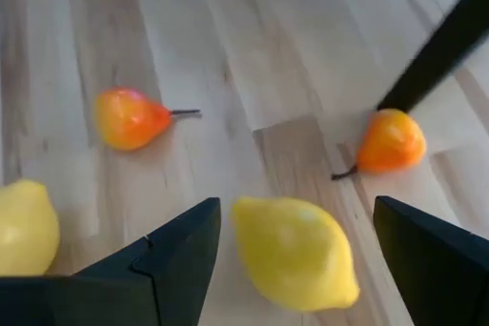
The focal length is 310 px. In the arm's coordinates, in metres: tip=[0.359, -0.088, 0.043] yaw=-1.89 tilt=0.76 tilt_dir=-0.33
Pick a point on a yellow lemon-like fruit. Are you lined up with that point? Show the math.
Yellow lemon-like fruit: at (294, 246)
Where the gripper would land if lowered vertically: (301, 216)
Gap right in the image: about -0.003 m
Gap up in the image: about -0.011 m
Image right, in the arm's axes = (cos(yaw), sin(yaw)) = (cos(-1.89), sin(-1.89)) = (-0.314, -0.949)
Image up, in the arm's axes = (-sin(yaw), cos(yaw)) = (0.949, -0.314)
Move = gap right * image right + gap up * image up = -0.003 * (-0.314, -0.949) + (-0.011) * (0.949, -0.314) = (-0.009, 0.006) m
Target = tip + move = (0.359, -0.088) + (-0.009, 0.006) = (0.350, -0.082) m
Distance to move = sqrt((-0.009)^2 + 0.006^2) = 0.011 m
Lined up (within 0.02 m)? 0.011 < 0.02, so yes
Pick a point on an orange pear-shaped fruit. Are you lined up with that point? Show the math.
Orange pear-shaped fruit: at (132, 119)
Where the gripper would land if lowered vertically: (301, 216)
Gap right in the image: about -0.080 m
Gap up in the image: about 0.050 m
Image right, in the arm's axes = (cos(yaw), sin(yaw)) = (cos(-1.89), sin(-1.89)) = (-0.314, -0.949)
Image up, in the arm's axes = (-sin(yaw), cos(yaw)) = (0.949, -0.314)
Move = gap right * image right + gap up * image up = -0.080 * (-0.314, -0.949) + 0.050 * (0.949, -0.314) = (0.073, 0.060) m
Target = tip + move = (0.359, -0.088) + (0.073, 0.060) = (0.432, -0.028) m
Distance to move = sqrt(0.073^2 + 0.060^2) = 0.094 m
Lined up (within 0.02 m)? 0.094 >= 0.02, so no
